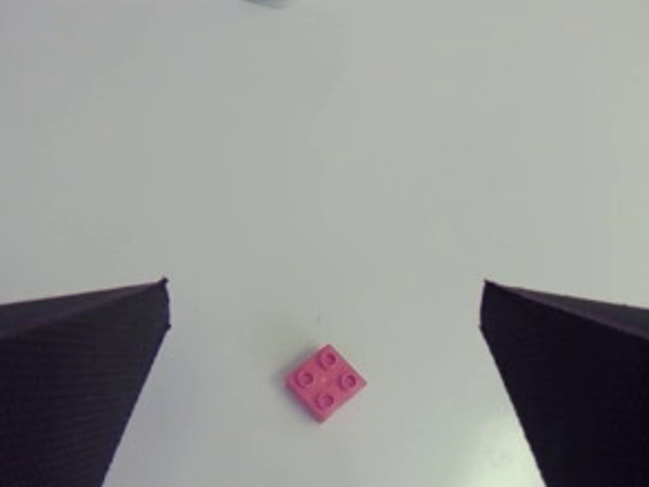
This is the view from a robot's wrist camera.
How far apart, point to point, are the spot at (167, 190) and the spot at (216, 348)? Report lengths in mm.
116
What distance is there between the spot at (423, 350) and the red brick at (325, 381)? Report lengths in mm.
67
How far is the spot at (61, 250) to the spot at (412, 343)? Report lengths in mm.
233
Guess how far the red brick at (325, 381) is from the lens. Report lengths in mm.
268
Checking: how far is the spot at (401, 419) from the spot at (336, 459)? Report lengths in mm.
44
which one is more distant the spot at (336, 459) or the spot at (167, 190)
spot at (167, 190)
